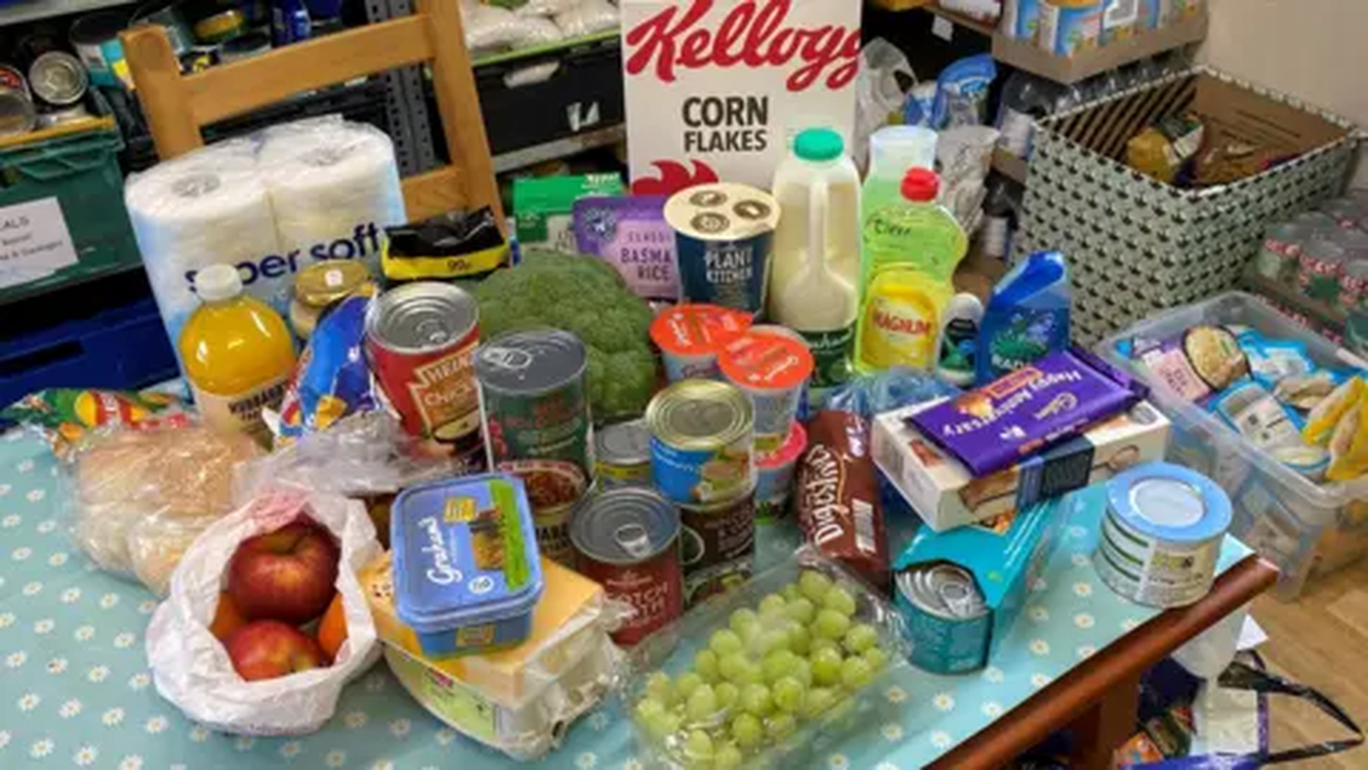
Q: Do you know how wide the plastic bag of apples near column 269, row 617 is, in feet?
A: 0.5 ft
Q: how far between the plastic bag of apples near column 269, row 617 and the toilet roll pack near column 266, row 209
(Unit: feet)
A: 1.1 ft
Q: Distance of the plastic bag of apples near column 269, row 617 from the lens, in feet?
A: 3.8 ft
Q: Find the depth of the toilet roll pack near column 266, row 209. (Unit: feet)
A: 4.3 ft
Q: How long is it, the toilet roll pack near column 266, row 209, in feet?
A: 0.6 ft
